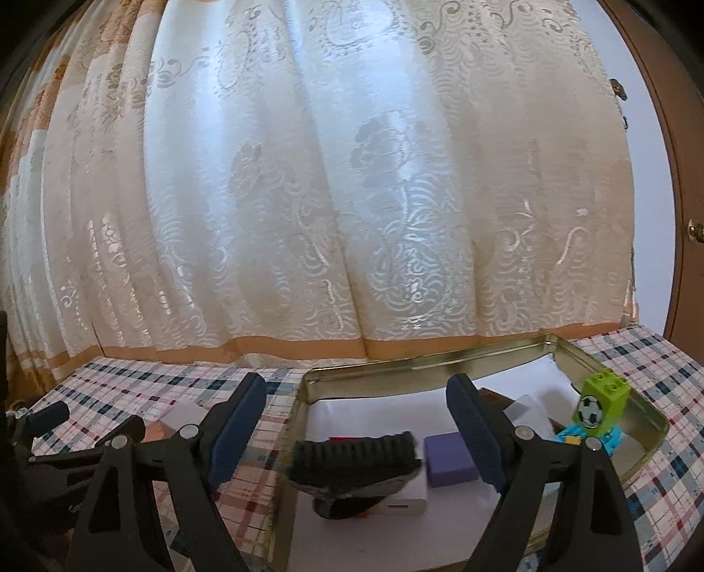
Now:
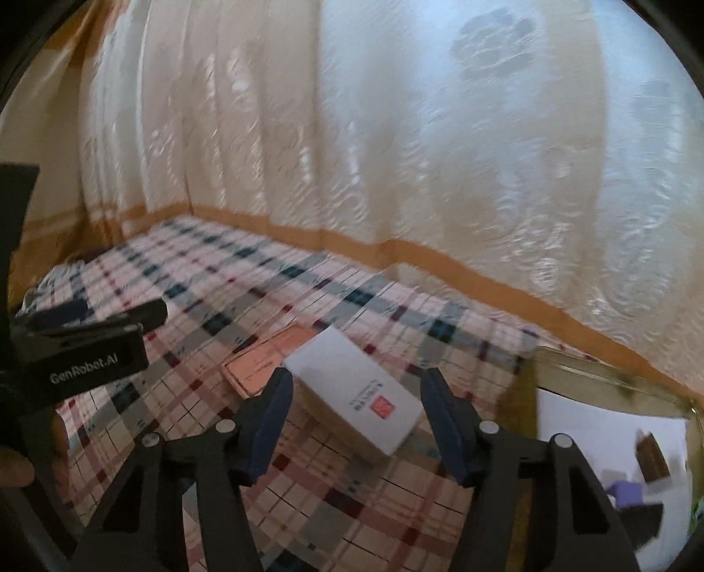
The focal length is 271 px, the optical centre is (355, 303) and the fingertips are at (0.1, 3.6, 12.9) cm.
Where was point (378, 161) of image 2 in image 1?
[202, 288]
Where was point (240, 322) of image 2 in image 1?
[146, 418]
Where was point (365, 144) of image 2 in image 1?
[191, 280]
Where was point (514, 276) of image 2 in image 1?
[311, 332]
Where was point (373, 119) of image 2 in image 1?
[191, 260]
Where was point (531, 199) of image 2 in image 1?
[294, 276]
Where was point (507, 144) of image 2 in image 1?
[268, 246]
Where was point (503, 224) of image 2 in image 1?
[286, 301]
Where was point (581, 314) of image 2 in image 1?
[379, 334]
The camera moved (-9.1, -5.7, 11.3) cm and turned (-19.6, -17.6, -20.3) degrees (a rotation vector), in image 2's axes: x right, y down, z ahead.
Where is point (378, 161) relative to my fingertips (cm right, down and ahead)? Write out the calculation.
Same point in image 1: (202, 288)
Lens distortion: too large to triangulate
Estimated depth ≈ 23.4 cm
Right of the camera ≈ 2.3 cm
Down from the camera ≈ -13.7 cm
From the fingertips = (right, down, depth) − fingertips = (2.3, -13.7, 23.4) − (0.1, 3.6, 12.9) = (2.2, -17.3, 10.5) cm
Between the fingers? no
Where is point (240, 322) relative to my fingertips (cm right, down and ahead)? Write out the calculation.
Same point in image 1: (146, 418)
Lens distortion: too large to triangulate
Estimated depth ≈ 22.1 cm
Right of the camera ≈ -10.0 cm
Down from the camera ≈ 1.7 cm
From the fingertips = (right, down, depth) − fingertips = (-10.0, 1.7, 22.1) − (0.1, 3.6, 12.9) = (-10.1, -1.9, 9.2) cm
Between the fingers? no
